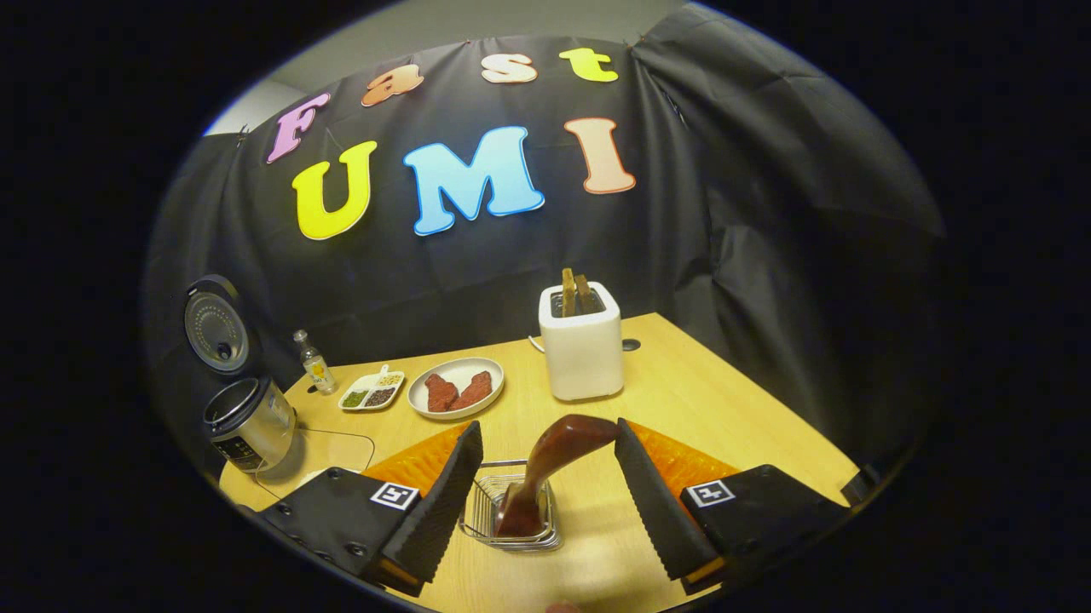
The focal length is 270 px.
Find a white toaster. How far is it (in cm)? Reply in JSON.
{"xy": [581, 348], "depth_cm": 36.5}
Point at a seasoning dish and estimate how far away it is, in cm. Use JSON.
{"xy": [368, 393], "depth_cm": 49.8}
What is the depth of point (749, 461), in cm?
19.8
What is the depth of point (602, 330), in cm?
35.1
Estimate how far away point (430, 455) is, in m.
0.095
